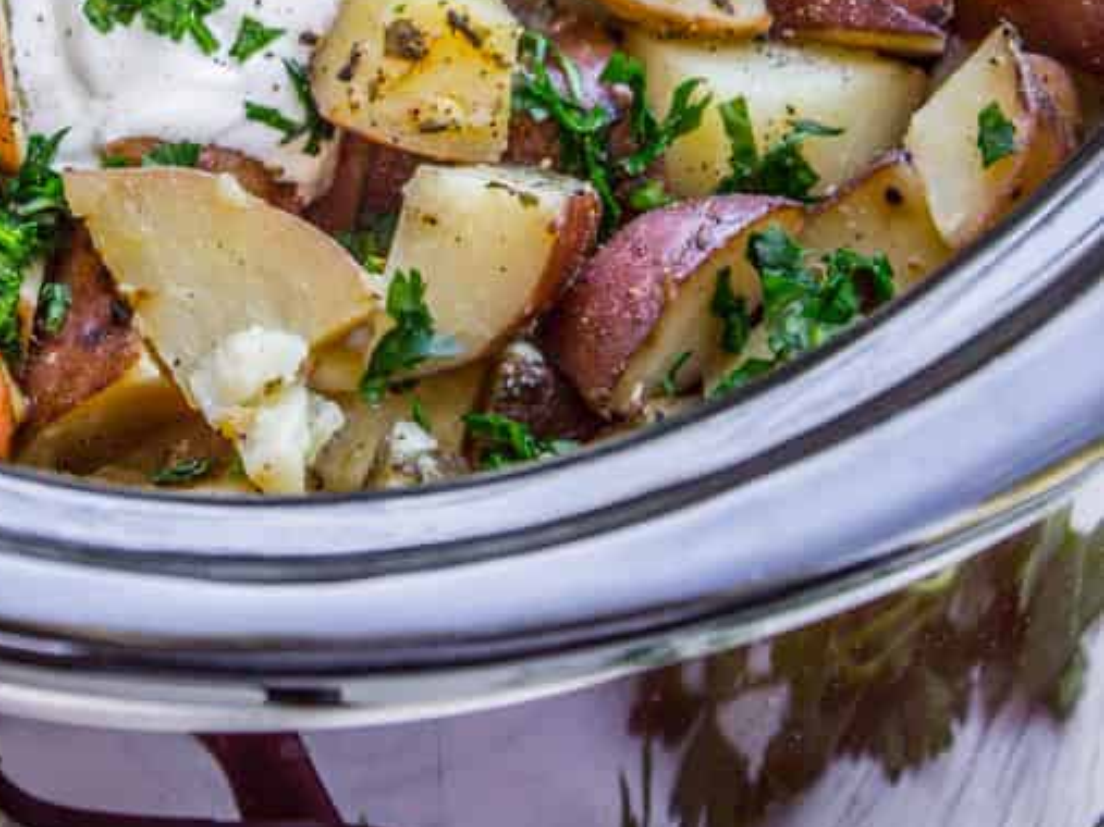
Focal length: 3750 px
- what is distance of the diced potato located at <780, 103> to the camera
- From the viewpoint of this photo, the diced potato located at <780, 103> is 458 mm away.
- I'd like the real length of the diced potato located at <780, 103>, please.
- Along its longest axis, the diced potato located at <780, 103> measures 33 mm.
